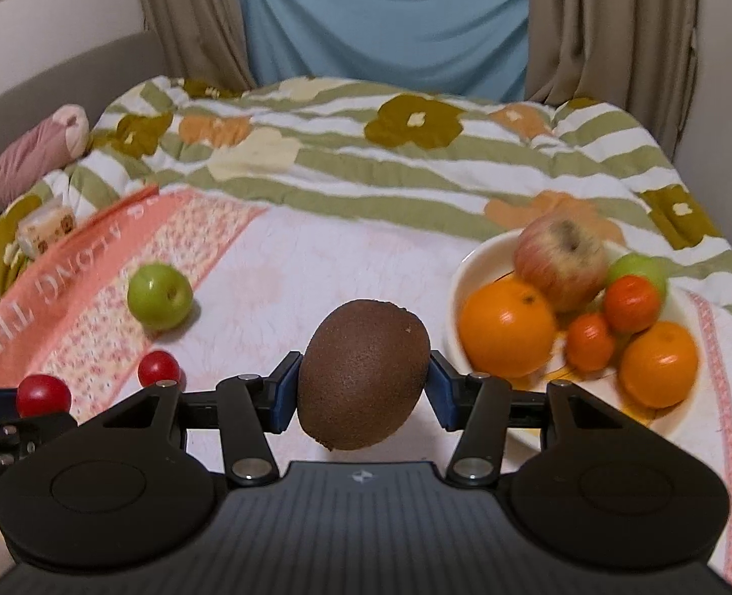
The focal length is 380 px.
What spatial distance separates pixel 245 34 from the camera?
1.255m

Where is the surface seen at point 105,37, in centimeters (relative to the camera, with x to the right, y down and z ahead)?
(-105.5, -102.7, 95.9)

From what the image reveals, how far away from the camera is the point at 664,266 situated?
519mm

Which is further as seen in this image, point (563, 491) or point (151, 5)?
point (151, 5)

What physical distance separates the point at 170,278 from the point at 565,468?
275 millimetres

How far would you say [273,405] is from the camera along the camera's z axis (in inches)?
3.87

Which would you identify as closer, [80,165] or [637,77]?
[80,165]

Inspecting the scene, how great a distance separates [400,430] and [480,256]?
0.450 feet

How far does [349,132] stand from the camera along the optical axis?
0.893 meters

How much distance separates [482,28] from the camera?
3.533ft

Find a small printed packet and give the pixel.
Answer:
[45,229]

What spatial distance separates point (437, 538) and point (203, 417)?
69 millimetres

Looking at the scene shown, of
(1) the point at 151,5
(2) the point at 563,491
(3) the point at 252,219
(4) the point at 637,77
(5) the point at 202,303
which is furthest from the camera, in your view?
(1) the point at 151,5

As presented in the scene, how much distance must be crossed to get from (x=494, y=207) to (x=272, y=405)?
2.136ft

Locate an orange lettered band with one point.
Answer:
(42, 292)

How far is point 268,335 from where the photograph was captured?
0.267 metres

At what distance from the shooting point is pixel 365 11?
1134mm

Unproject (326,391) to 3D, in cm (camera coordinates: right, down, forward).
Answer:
(-1.2, 3.0, 11.6)

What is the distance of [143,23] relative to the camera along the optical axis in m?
1.111
